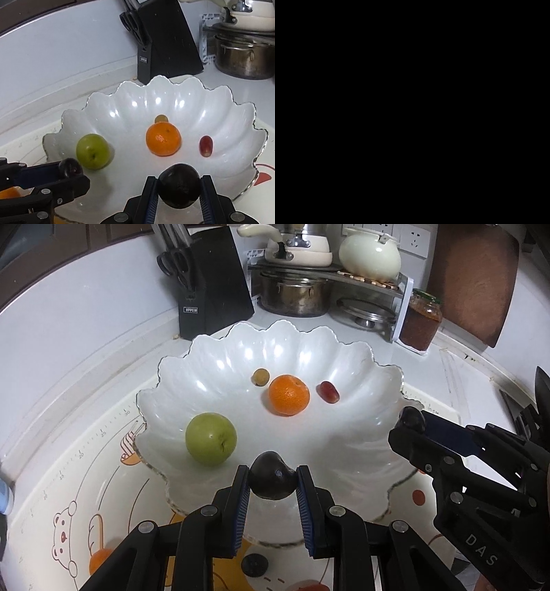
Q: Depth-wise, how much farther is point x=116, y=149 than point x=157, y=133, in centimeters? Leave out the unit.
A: 4.5
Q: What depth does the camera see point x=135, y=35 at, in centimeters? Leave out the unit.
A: 45.0
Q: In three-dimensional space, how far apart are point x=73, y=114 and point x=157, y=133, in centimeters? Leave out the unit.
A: 14.6
